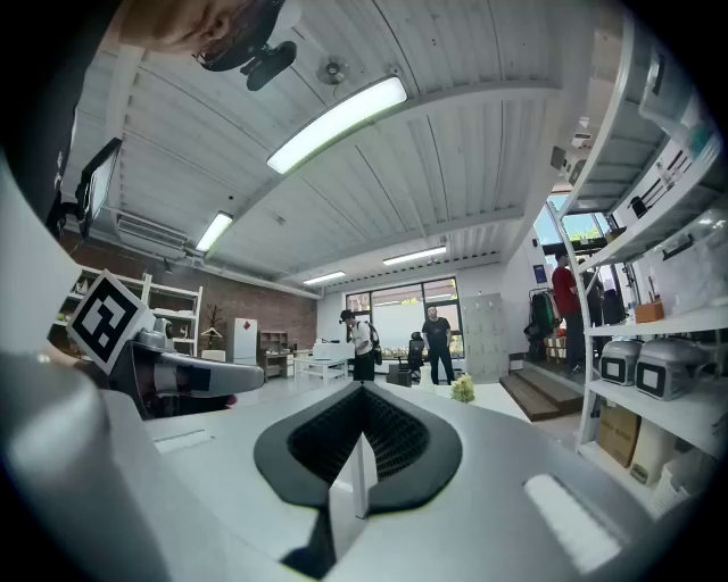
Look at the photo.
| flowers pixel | [462, 389] |
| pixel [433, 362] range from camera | 287 cm |
